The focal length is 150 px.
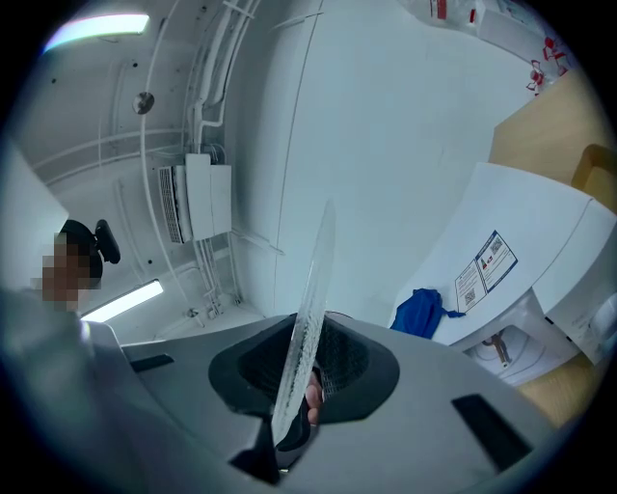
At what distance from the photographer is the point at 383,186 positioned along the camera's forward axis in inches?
33.60

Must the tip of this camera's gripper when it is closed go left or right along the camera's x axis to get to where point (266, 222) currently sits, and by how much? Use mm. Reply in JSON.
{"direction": "left", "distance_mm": 493}

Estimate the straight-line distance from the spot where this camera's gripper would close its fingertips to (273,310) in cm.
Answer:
262.0

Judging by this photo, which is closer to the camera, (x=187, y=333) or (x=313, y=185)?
(x=313, y=185)

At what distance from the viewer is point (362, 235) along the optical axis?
1.06 meters

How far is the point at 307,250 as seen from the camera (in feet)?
4.79

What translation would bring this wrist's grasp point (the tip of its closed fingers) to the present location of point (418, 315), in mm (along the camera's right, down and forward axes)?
(194, 66, 90)

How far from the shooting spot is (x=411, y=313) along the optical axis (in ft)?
0.73

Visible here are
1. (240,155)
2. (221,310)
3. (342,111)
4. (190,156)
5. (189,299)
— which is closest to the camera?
(342,111)

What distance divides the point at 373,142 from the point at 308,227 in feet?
2.82

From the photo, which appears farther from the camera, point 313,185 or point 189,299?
point 189,299

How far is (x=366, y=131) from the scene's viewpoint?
0.78m

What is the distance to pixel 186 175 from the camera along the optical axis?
1172mm

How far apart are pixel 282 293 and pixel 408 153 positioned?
207.6 centimetres

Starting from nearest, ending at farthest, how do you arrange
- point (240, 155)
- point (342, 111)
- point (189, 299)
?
1. point (342, 111)
2. point (240, 155)
3. point (189, 299)

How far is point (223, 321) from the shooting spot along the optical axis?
2.61 metres

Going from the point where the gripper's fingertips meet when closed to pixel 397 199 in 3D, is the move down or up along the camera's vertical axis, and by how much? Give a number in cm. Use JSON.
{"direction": "up", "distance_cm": 34.3}

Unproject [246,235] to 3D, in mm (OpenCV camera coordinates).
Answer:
(-900, -125, 2032)

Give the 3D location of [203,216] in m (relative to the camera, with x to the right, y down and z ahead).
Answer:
(-1.251, -0.335, 1.521)

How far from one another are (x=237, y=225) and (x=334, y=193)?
5.636ft

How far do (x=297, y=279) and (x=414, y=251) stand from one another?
126.0cm

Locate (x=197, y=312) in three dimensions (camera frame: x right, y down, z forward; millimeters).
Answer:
(-1830, 1120, 1940)

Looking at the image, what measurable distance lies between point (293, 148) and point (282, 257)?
1176mm

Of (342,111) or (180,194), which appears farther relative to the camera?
(180,194)

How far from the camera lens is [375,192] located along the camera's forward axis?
897 mm

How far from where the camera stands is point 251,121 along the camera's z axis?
1307mm

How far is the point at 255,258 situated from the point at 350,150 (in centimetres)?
182.9
